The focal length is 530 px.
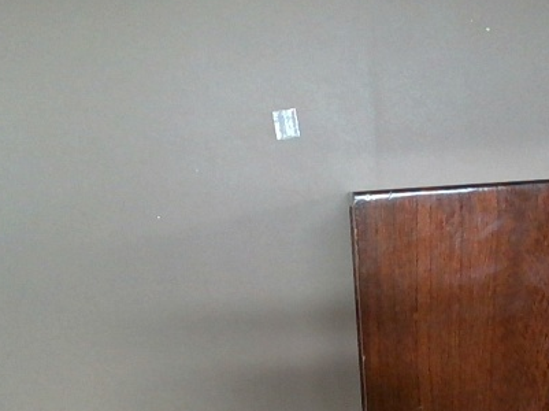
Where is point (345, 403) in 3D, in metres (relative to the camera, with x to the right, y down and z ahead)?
(0.078, 0.217, 0.561)

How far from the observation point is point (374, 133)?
0.55 metres

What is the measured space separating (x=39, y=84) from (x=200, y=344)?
31.9cm

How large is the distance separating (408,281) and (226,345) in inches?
11.36

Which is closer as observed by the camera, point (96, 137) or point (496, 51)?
point (496, 51)

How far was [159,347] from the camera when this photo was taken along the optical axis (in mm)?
584

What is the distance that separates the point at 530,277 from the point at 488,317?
39mm

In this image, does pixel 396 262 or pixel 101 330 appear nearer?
pixel 396 262

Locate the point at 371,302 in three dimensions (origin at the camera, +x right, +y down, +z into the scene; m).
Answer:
(0.065, 0.065, 0.349)

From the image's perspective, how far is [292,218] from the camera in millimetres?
564

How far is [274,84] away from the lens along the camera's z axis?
563 millimetres

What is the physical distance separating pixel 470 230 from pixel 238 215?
0.932 ft

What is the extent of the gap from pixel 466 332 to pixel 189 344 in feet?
1.09

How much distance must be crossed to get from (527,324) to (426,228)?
0.317 feet

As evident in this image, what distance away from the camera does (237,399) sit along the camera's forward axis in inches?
22.66

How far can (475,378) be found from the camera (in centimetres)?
34.2

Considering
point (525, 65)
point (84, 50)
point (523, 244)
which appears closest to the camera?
point (523, 244)

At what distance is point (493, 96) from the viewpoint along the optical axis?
537 mm

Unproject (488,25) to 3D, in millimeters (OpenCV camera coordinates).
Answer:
(219, -185, 537)

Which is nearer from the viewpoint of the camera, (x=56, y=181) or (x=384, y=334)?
(x=384, y=334)

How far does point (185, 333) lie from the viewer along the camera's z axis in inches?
22.85

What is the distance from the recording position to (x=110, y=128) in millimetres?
584

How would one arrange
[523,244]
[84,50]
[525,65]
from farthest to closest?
[84,50]
[525,65]
[523,244]
